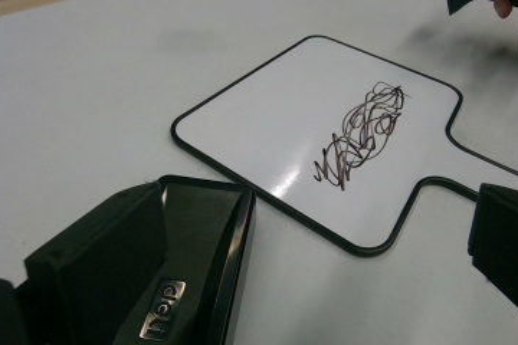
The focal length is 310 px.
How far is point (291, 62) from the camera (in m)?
0.29
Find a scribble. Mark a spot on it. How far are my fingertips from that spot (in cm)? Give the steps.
Where the fingertips would meet: at (315, 193), depth: about 11.4 cm
Scribble: at (356, 147), depth: about 21.9 cm
Forward = object depth - fingertip depth = 21.9 - 11.4 = 10.5 cm
Right of the fingertips: about 3.7 cm
Down from the fingertips: about -2.5 cm
Distance = sqrt(forward^2 + right^2 + down^2) = sqrt(10.5^2 + 3.7^2 + (-2.5)^2) = 11.4 cm
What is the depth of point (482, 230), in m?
0.08
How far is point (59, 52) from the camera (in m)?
0.27
